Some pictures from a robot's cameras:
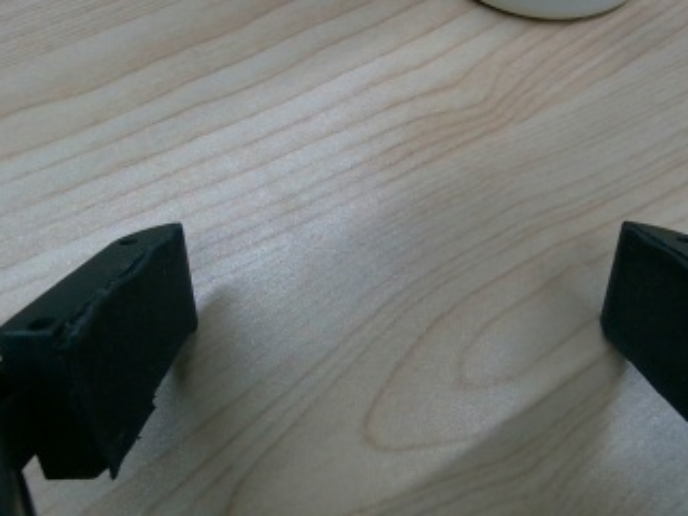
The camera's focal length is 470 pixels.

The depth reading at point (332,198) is 11.2 centimeters.
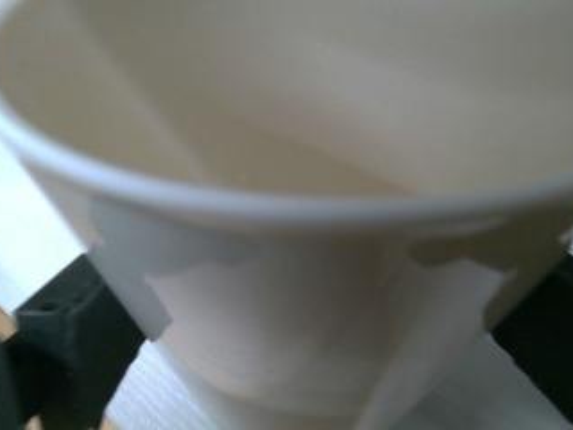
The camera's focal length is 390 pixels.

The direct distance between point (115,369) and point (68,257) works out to 9.4 centimeters.
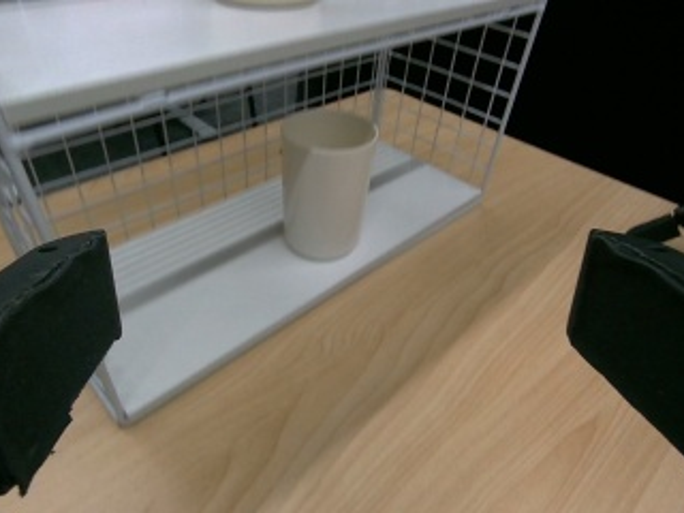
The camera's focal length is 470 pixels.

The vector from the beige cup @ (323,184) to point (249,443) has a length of 17.7 centimeters.
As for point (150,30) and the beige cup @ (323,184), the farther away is the beige cup @ (323,184).
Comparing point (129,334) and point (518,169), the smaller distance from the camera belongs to point (129,334).
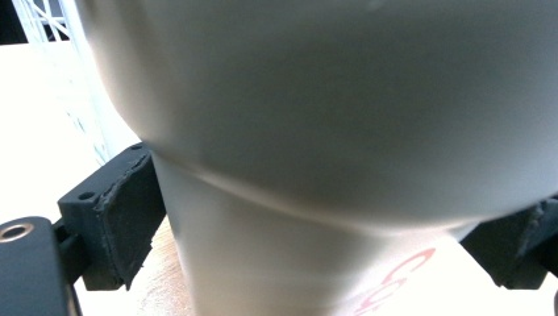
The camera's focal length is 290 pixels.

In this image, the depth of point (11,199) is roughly 15.5 centimeters.
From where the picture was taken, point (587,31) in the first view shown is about 13.0 centimeters away.
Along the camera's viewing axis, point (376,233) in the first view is 10.8 centimeters out.
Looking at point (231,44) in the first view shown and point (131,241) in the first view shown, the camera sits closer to point (131,241) in the first view shown.
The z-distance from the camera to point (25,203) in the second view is 16.6 centimeters.
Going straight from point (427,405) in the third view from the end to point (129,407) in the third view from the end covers 8.7 centimeters.
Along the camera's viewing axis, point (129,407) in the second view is 11.2 centimeters out.
